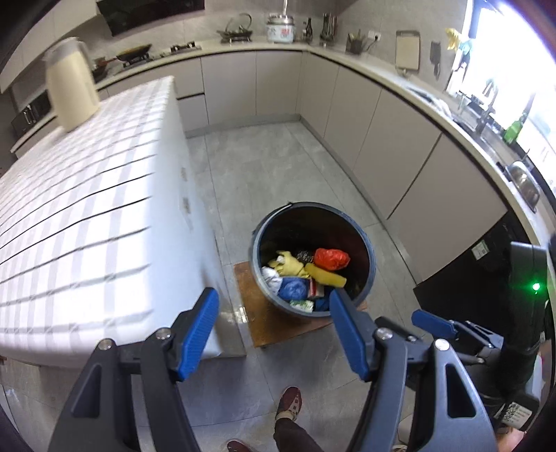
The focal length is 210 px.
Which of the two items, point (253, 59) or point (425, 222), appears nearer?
point (425, 222)

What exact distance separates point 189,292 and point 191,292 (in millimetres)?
14

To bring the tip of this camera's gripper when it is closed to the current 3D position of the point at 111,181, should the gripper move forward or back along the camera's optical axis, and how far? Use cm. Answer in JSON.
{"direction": "forward", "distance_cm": 7.0}

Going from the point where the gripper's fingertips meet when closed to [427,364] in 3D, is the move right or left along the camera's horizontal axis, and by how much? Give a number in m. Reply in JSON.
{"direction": "right", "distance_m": 0.062}

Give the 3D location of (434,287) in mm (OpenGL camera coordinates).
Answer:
(884, -277, -883)

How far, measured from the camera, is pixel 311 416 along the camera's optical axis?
0.703m

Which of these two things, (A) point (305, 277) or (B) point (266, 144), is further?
(B) point (266, 144)

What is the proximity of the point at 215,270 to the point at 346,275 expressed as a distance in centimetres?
45.6

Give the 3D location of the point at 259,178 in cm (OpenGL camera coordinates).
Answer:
(-8.7, 41.2, -145.2)

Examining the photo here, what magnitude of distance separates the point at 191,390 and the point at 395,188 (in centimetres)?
149.4

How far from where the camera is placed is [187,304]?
23.5 cm

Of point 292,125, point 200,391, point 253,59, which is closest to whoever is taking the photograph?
point 200,391

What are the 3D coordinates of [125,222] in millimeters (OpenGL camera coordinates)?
(-140, 14, -169)

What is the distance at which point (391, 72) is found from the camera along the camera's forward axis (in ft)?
3.167

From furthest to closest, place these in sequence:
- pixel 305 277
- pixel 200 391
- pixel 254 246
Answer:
1. pixel 200 391
2. pixel 305 277
3. pixel 254 246

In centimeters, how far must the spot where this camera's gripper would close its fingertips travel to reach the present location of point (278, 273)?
35.6

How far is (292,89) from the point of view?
1581 millimetres

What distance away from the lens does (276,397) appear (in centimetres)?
75.6

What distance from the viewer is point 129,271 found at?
0.144 meters

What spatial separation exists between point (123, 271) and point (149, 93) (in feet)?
1.578

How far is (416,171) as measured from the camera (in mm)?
852

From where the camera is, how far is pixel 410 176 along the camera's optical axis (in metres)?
0.903

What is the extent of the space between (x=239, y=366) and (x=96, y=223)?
0.896m

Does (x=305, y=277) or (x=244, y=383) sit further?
(x=244, y=383)

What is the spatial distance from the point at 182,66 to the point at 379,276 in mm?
1981

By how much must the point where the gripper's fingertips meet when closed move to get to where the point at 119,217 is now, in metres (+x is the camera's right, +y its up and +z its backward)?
(-0.153, 0.054, -0.041)

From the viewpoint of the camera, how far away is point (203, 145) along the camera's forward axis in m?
1.654
